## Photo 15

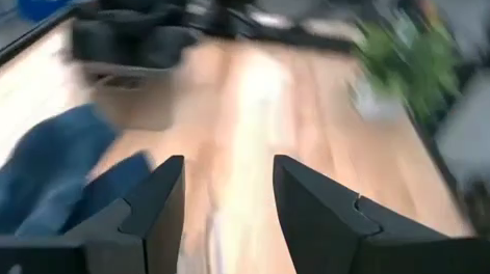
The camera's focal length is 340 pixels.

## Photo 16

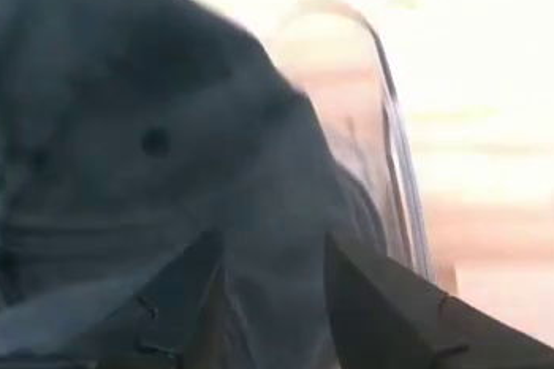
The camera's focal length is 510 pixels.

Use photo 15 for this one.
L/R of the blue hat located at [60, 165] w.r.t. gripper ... Left
